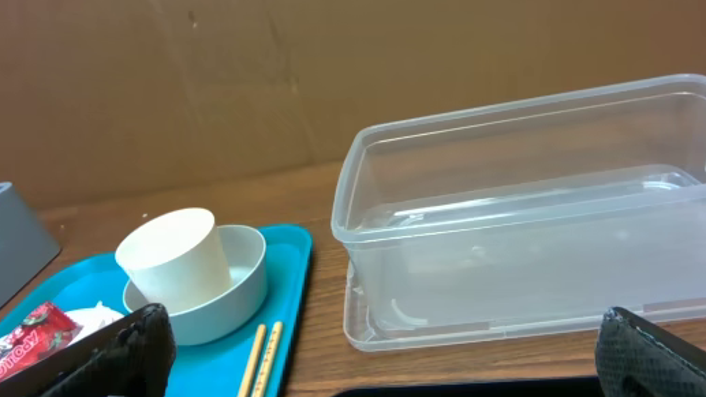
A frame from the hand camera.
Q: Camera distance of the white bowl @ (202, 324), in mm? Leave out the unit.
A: 336
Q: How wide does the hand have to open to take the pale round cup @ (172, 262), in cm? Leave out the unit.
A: 6.8
